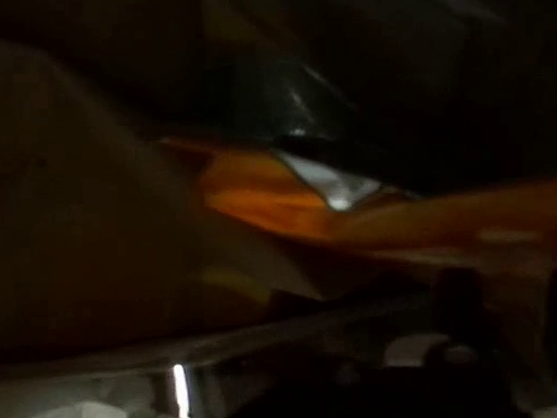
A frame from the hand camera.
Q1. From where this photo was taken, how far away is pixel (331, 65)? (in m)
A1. Somewhere near 0.244 m.

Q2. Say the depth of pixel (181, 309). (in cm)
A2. Approximately 27.1 cm.

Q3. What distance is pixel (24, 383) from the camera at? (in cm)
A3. Looks like 19.6 cm.

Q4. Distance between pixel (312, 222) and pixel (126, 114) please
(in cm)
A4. roughly 8.9 cm

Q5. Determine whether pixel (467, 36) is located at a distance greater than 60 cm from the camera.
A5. no

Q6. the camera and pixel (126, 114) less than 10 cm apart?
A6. no

